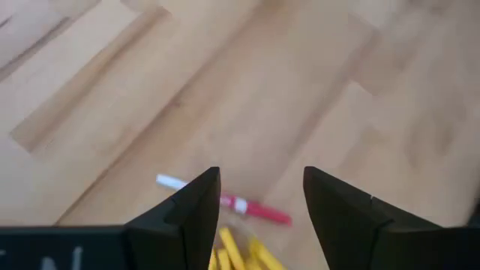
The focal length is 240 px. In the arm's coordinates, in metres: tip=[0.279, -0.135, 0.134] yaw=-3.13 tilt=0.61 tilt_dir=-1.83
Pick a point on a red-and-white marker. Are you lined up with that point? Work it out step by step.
Red-and-white marker: at (244, 205)
Going straight down, the gripper lands at: (227, 188)
Offset right in the picture ≈ 0.016 m
Offset up in the picture ≈ -0.017 m
Picture right, in the arm's axes = (cos(yaw), sin(yaw)) = (cos(-3.13), sin(-3.13)) = (-1.000, -0.012)
Picture up, in the arm's axes = (-sin(yaw), cos(yaw)) = (0.012, -1.000)
Move = offset right * picture right + offset up * picture up = 0.016 * (-1.000, -0.012) + (-0.017) * (0.012, -1.000) = (-0.016, 0.017) m
Goal = tip + move = (0.279, -0.135) + (-0.016, 0.017) = (0.263, -0.118) m
Length of the move = sqrt((-0.016)^2 + 0.017^2) = 0.023 m
Lined up (within 0.02 m)? 0.023 >= 0.02, so no
